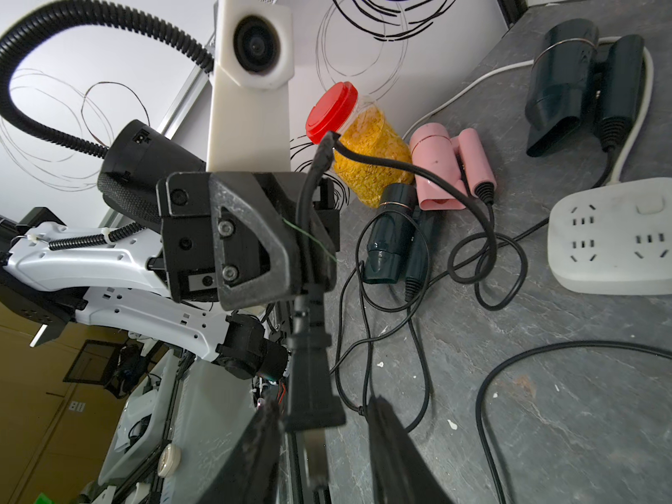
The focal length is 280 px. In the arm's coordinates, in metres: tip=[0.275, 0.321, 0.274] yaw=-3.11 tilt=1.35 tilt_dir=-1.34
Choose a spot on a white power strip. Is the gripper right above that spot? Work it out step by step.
White power strip: at (626, 236)
Where the gripper would land: (325, 411)
Gap right in the image: about 0.159 m
Gap up in the image: about 0.156 m
Image right, in the arm's axes = (cos(yaw), sin(yaw)) = (cos(-3.11), sin(-3.11)) = (-1.000, -0.032)
Image up, in the arm's axes = (-sin(yaw), cos(yaw)) = (0.032, -1.000)
Move = gap right * image right + gap up * image up = 0.159 * (-1.000, -0.032) + 0.156 * (0.032, -1.000) = (-0.154, -0.161) m
Target = tip + move = (0.275, 0.321) + (-0.154, -0.161) = (0.121, 0.160) m
Distance to move = sqrt((-0.154)^2 + (-0.161)^2) = 0.223 m
Lined up (within 0.02 m)? 0.223 >= 0.02, so no
